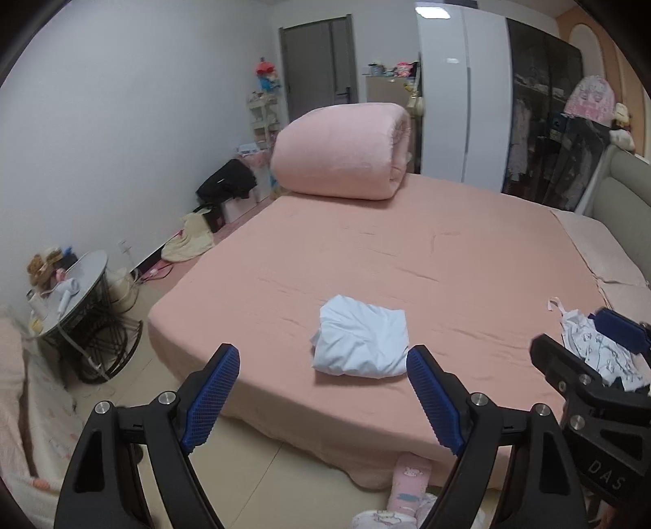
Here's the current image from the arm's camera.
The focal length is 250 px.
Need to know how much deeper the point at (476, 175) is than the point at (405, 126). Measure in m. -> The point at (476, 175) is 0.579 meters farther back.
At what distance from the camera does the point at (227, 447) appear? Measure in m. -> The camera is 0.687 meters from the point at (227, 447).
Which lies at the greater depth: the point at (397, 180) or the point at (381, 425)? -> That's the point at (397, 180).
The point at (203, 228) — depth? Measure in m. -> Somewhere near 1.844 meters.
Estimate how far from the lens the point at (484, 194) is. Measure in m. -> Estimated at 1.130 meters.
What is the distance between the point at (484, 194) and the point at (397, 180), measured point to point? Measure in m. -> About 0.536 meters, straight-line.
